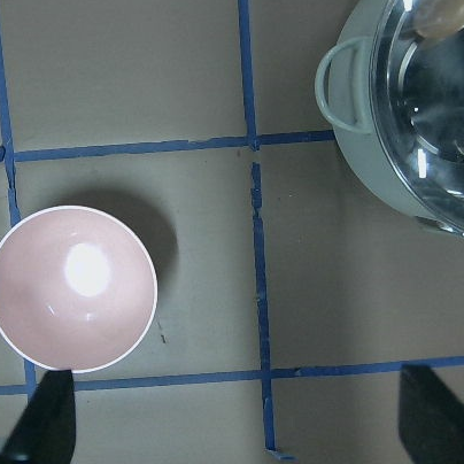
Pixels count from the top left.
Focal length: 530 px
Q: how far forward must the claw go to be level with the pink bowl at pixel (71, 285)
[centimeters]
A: Something like 36.1 cm.
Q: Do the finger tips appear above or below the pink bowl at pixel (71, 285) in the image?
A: The finger tips appear below the pink bowl at pixel (71, 285) in the image.
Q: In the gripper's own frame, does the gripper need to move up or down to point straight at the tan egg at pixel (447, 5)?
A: Shift up.
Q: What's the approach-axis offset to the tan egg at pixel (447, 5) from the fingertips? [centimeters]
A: About 29.4 cm along the axis.
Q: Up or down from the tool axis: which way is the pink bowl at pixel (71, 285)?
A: The gripper should go down.
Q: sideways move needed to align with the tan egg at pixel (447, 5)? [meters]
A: 0.193 m to the right, more or less.
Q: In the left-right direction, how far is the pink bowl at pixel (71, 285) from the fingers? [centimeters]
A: Should be 13.4 cm to the left.
